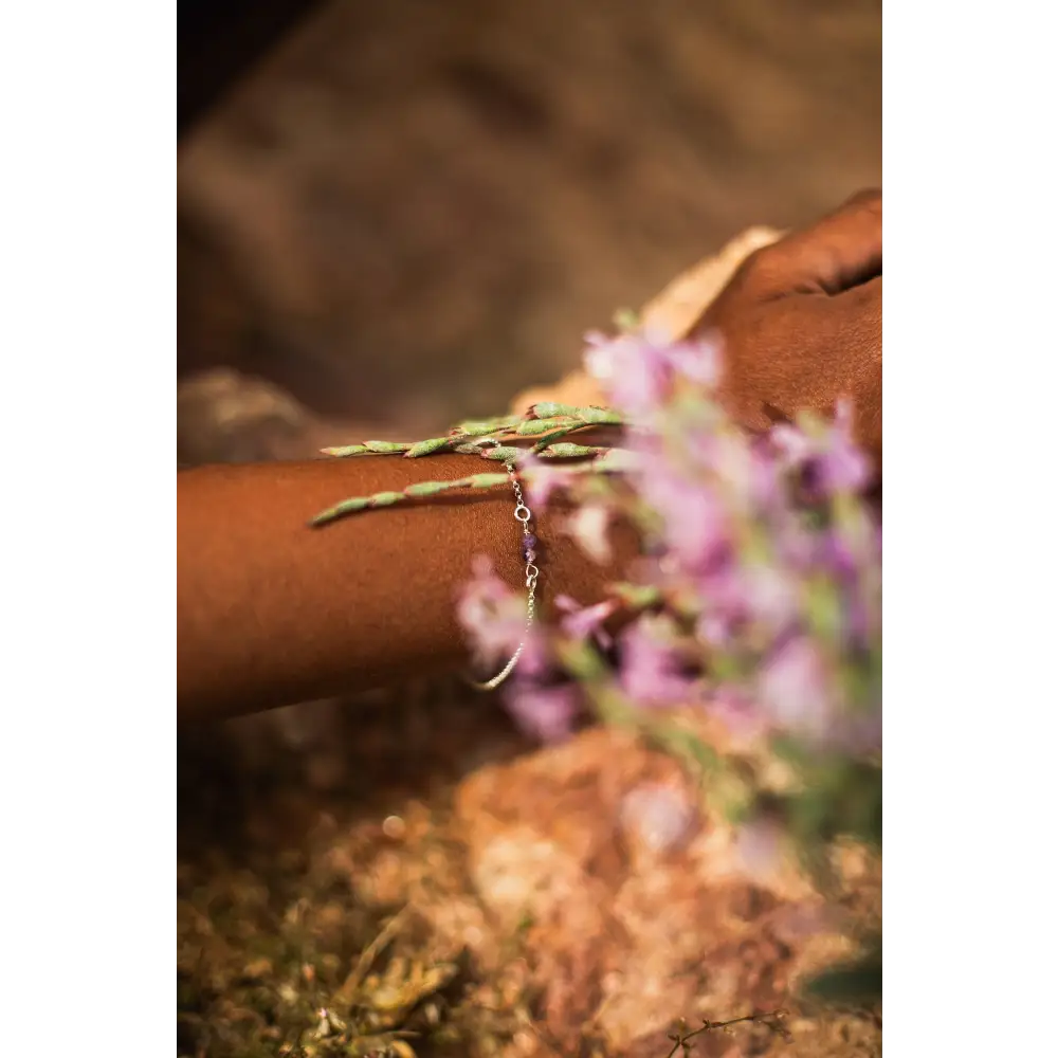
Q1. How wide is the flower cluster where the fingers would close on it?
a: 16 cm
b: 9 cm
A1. b

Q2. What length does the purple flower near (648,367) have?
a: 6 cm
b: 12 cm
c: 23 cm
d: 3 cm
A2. d

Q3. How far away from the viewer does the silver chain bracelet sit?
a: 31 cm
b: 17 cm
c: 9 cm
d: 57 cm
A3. a

